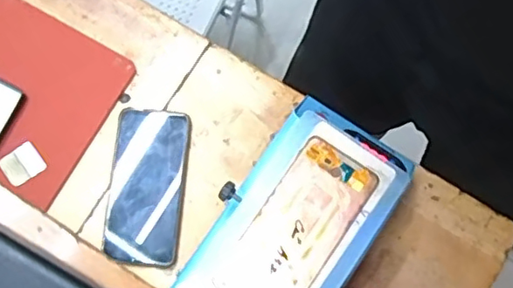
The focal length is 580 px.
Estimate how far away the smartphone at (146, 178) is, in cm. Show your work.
Opposite edges: (156, 111), (137, 264)
True span across the view ≈ 16.8 cm
Span in pixels = √((156 − 137)² + (264 − 111)²) = 154 px
Depth = focal length × true span / span in pixels = 580 × 16.8 / 154 = 63.3 cm
